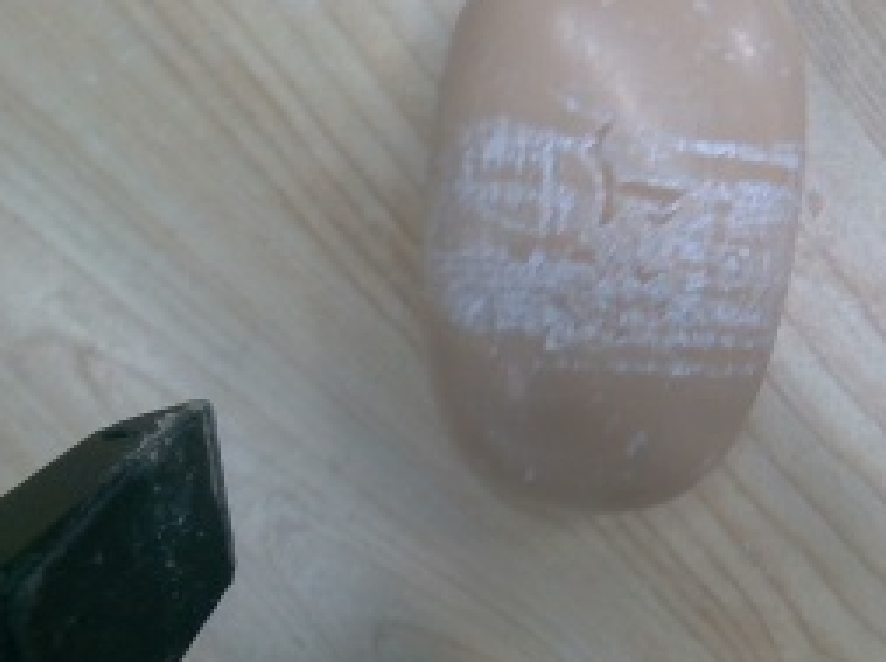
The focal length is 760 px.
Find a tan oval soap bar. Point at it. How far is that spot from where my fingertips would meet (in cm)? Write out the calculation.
Where the fingertips would meet: pixel (619, 446), depth ≈ 11.2 cm
Tan oval soap bar: pixel (618, 159), depth ≈ 10.5 cm
Forward = object depth − fingertip depth = 10.5 − 11.2 = -0.7 cm
Right of the fingertips ≈ -0.1 cm
Down from the fingertips ≈ -4.0 cm
Distance = √(forward² + right² + down²) = √((-0.7)² + (-0.1)² + (-4.0)²) = 4.1 cm
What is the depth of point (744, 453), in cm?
14.7
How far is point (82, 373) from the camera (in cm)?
13.9
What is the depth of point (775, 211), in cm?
11.2
